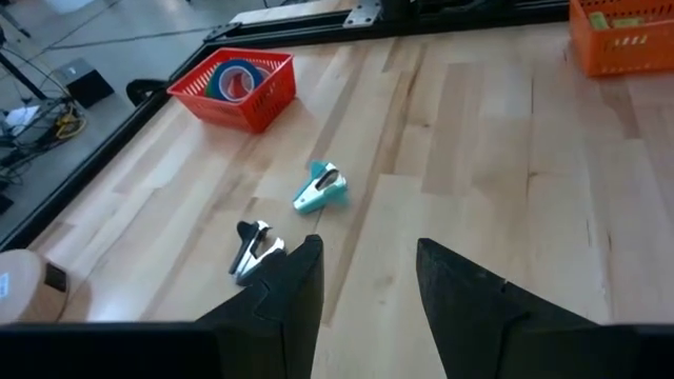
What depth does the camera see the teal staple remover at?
321 millimetres
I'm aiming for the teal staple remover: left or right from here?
left
